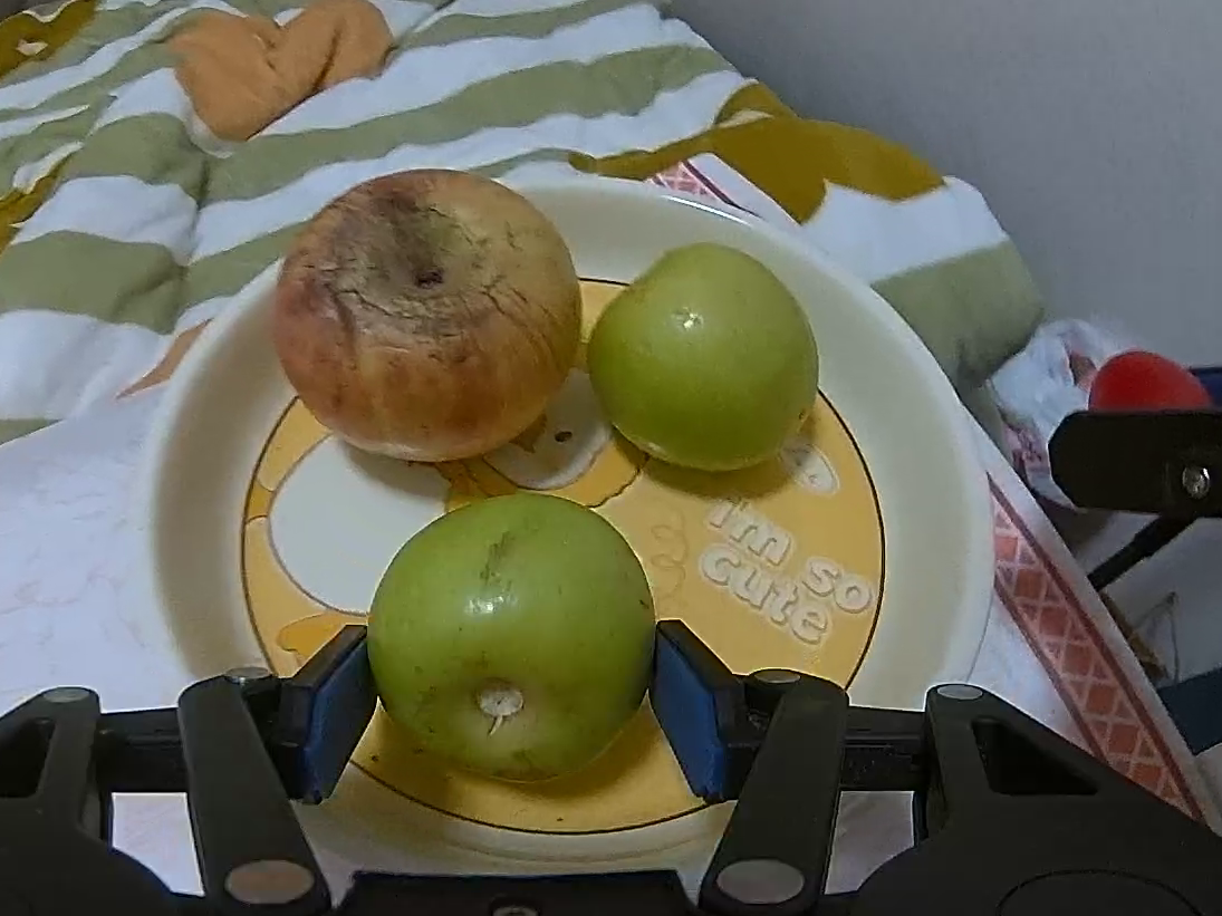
The small green apple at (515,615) wider than 6.1 cm?
=> No
Moving the small green apple so it sits at the cream plate at (837,560): farther from the camera, or closer to the camera?
=> Farther
Which way, left or right, should the small green apple be dragged across the image to reach the cream plate at (837,560)?
=> Right
